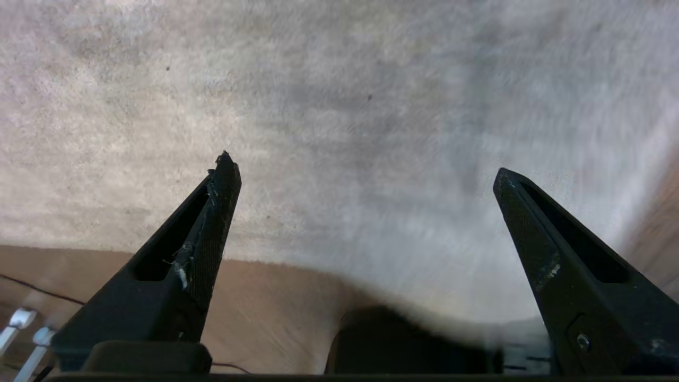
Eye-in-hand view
Q: Camera-to-point (377,294) range? Use centimetres.
A: The depth is 54.2 centimeters.
Q: Give me the depth of point (314,311). Use centimetres.
A: The camera is 64.4 centimeters from point (314,311).
Q: Is the camera more than 46 centimeters away from point (222,357)?
A: yes
Q: What's the extra depth of point (70,246) beyond point (446,92)? Use centimetres.
A: Roughly 29.0 centimeters farther from the camera.
Q: How far off is point (323,280) from whoever took this picture? Use centimetres.
A: About 53.6 centimeters from the camera.
Q: Compute the depth of point (643,84) in camera coordinates. Use centimetres.
A: It's about 24.5 centimeters away.
